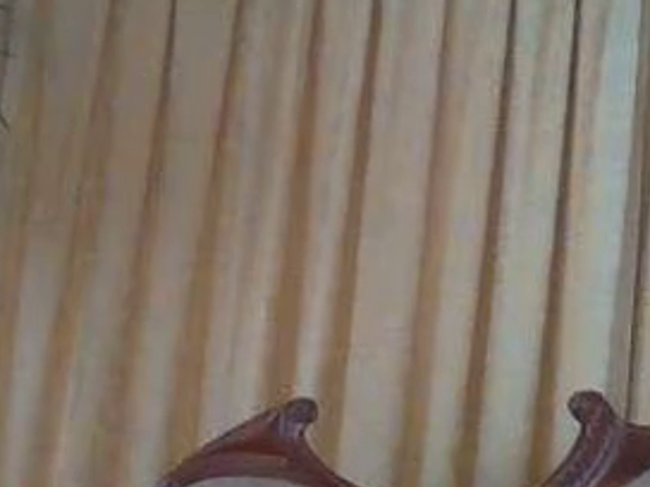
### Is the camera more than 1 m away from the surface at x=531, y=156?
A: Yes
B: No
A

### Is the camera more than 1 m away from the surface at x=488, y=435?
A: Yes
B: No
A

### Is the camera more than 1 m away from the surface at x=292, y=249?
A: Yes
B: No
A

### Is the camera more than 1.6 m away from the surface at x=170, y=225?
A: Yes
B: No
A

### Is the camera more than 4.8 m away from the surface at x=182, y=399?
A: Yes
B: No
B

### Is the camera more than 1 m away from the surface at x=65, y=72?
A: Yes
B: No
A

